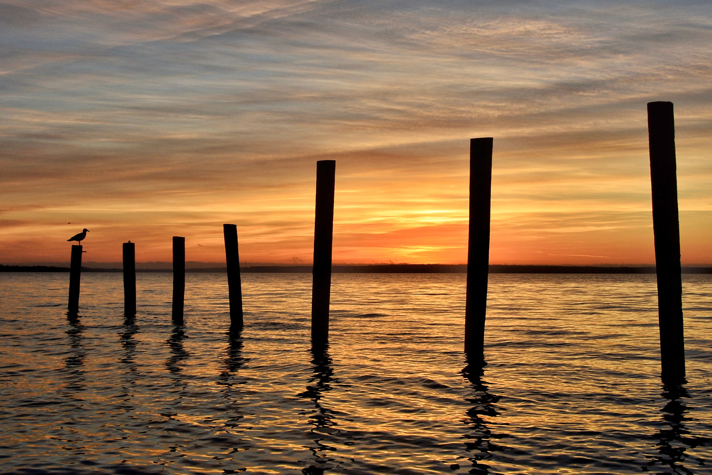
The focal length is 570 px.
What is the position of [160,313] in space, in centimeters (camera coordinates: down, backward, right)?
(317, -2369, -811)

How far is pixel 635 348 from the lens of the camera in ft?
44.1

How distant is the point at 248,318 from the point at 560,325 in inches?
443

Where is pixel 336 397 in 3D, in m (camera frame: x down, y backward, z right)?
(2.44, -8.69, -0.29)

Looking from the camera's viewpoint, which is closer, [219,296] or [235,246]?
[235,246]

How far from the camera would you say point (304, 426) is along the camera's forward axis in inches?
279

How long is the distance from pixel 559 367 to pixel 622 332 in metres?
6.72

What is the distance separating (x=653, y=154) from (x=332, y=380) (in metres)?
6.32

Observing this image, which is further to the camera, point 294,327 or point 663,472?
point 294,327

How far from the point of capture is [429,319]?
21562mm

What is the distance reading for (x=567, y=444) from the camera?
255 inches

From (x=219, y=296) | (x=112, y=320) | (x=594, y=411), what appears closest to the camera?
(x=594, y=411)

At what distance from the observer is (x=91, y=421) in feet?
24.1

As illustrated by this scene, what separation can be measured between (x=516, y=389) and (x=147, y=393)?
586cm

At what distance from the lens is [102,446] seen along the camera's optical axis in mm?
6352

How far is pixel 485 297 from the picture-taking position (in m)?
10.5

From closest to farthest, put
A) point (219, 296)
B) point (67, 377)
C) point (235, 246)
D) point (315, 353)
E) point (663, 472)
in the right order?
point (663, 472), point (67, 377), point (315, 353), point (235, 246), point (219, 296)

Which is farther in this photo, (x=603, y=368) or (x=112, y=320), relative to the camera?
(x=112, y=320)

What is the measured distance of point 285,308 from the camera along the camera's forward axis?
27.2 m

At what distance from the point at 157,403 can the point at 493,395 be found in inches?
198

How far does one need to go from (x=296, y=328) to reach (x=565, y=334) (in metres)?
8.19

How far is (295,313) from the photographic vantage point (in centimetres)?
2427

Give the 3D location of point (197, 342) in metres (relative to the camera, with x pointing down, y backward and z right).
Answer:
(2.77, -15.05, -4.17)
